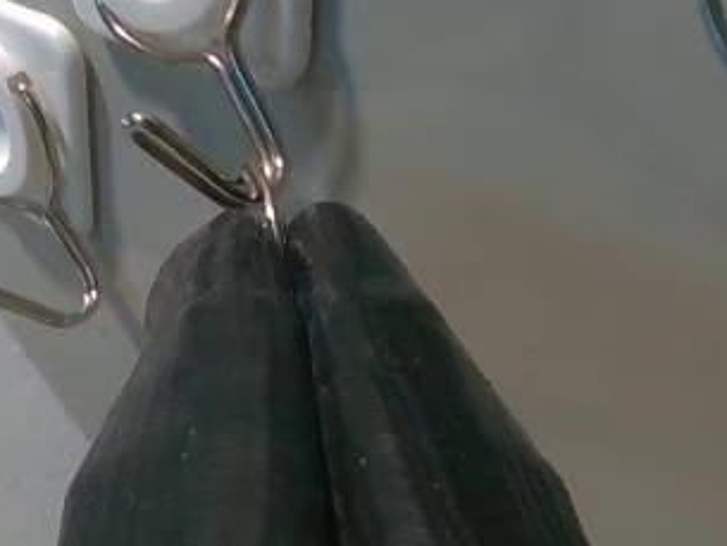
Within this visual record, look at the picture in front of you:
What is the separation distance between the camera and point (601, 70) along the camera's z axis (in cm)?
9.9

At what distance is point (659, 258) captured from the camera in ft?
0.345

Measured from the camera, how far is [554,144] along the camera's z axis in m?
0.106

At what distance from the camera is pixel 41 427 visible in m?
0.217

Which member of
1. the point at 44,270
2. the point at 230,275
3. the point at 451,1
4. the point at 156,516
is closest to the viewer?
the point at 156,516

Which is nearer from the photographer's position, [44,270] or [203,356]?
[203,356]

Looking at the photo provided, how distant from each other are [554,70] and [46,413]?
0.152 meters

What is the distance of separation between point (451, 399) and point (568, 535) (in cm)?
1.1

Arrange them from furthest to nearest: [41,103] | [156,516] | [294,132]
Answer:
1. [41,103]
2. [294,132]
3. [156,516]

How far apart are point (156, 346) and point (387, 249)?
26 millimetres

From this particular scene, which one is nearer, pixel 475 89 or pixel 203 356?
pixel 203 356

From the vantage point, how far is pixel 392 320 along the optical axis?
0.247 feet

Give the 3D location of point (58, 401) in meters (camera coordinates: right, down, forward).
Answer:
(-0.067, 0.028, 0.205)

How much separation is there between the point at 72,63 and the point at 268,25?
0.044 meters

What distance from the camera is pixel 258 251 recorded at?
0.284 ft

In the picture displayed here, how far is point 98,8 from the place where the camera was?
0.126 meters

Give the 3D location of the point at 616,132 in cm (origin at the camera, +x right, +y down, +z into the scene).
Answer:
(2.5, -1.4, 10.1)

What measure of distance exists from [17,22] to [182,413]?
0.343 feet

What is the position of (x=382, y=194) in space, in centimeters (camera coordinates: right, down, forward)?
(0.2, -1.0, 12.2)

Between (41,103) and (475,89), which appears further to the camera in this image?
(41,103)

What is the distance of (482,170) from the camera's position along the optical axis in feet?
0.369

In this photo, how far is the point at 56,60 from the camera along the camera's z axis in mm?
144
